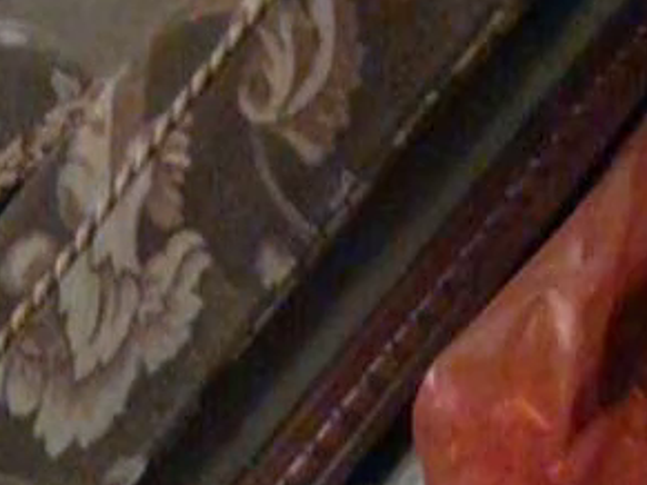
I'd like the distance from the camera to the spot at (21, 96).
A. 39.4 centimeters
B. 320.8 centimeters
C. 159.5 centimeters
D. 79.3 centimeters
D
Check which of the spot at (523, 103) and the spot at (341, 130) is farther from the camera.
A. the spot at (341, 130)
B. the spot at (523, 103)
B
How far away does the spot at (52, 150) sit from the point where this was shot?
A. 48.6 centimeters
B. 75.8 centimeters
B
What is the distance between the camera and the spot at (203, 196)?
A. 30.5 centimeters
B. 45.6 centimeters
C. 20.4 centimeters
D. 68.2 centimeters
D
How far does the spot at (310, 190) lie from the point of view of this shot?
A. 41.9 centimeters
B. 69.8 centimeters
B
what is distance of the spot at (576, 63) to the camera
A. 87.7 centimeters
B. 147.3 centimeters
A
